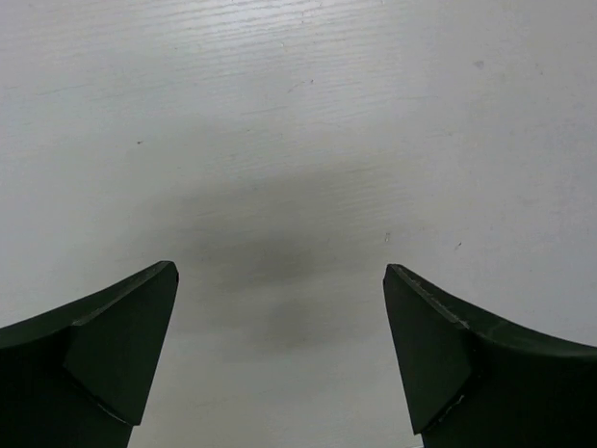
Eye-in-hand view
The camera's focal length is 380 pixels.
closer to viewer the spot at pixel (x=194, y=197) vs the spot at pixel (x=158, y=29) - the spot at pixel (x=158, y=29)
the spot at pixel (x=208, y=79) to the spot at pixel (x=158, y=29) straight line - 3.7 cm
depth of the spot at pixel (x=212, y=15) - 20.8 cm
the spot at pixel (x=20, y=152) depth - 22.1 cm
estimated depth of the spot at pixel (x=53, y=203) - 23.2 cm
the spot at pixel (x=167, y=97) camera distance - 21.9 cm
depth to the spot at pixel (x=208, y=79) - 21.8 cm
